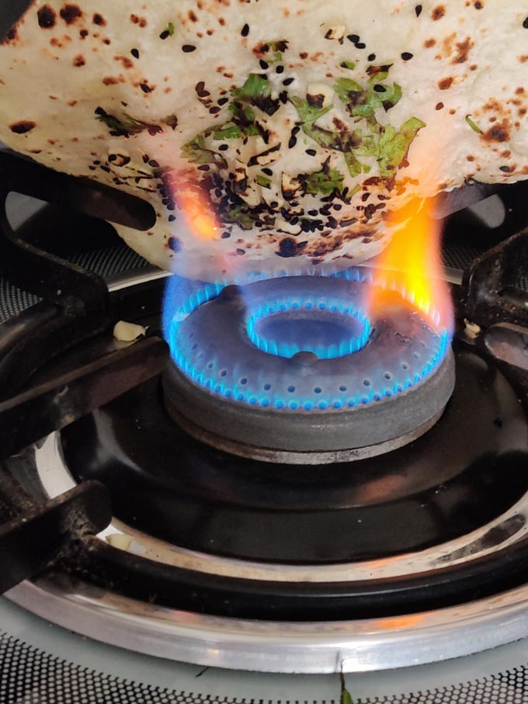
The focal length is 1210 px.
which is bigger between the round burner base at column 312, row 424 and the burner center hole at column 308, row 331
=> The round burner base.
